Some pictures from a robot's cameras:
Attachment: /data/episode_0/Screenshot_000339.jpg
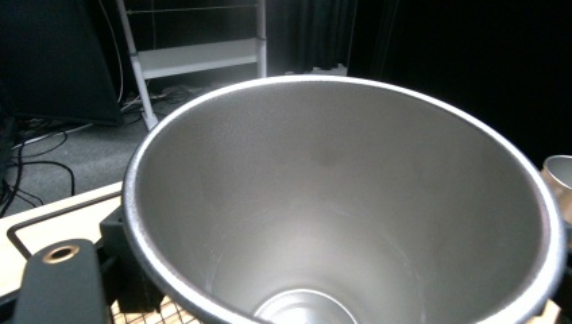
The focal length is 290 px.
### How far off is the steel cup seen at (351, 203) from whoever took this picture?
Approx. 0.119 m

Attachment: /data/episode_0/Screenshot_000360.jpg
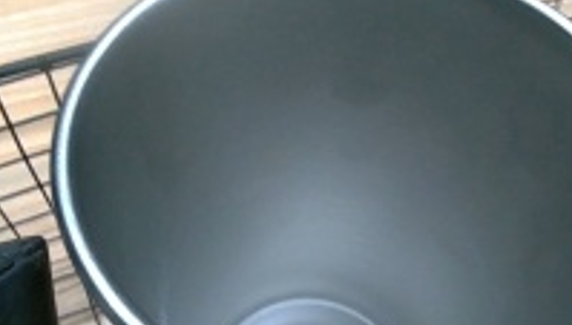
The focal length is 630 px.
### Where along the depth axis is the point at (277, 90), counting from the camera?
Approx. 0.129 m

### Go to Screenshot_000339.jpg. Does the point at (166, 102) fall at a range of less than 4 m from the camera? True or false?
True

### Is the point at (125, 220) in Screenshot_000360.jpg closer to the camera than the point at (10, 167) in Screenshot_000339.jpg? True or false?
True

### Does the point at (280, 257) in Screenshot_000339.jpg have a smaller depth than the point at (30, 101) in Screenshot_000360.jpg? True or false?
True

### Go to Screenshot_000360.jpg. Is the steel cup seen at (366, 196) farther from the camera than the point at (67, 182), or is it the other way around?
The steel cup seen at (366, 196)

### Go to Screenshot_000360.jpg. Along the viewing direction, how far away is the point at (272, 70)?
Approx. 0.126 m

